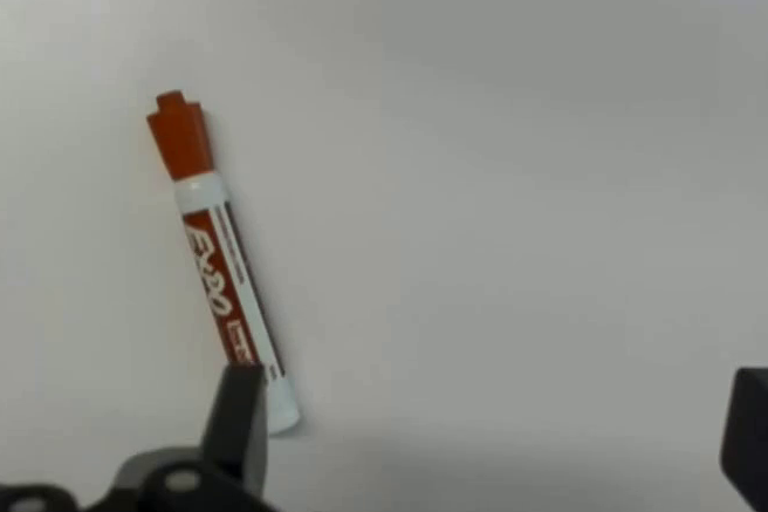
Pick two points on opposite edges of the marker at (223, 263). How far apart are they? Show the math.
Actual span ≈ 12.4 cm
Opposite edges: (167, 92), (279, 432)
Span in pixels = √((279 - 167)² + (432 - 92)²) = 358 px
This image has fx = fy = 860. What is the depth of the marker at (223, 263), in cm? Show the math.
Distance from the camera = focal length × actual span / span in pixels = 860 × 12.4 / 358 = 29.8 cm
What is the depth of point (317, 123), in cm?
29.9
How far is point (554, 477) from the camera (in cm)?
33.6
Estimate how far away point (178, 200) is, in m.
0.29
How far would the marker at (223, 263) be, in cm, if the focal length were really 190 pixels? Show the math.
Distance from the camera = focal length × actual span / span in pixels = 190 × 12.4 / 358 = 6.6 cm
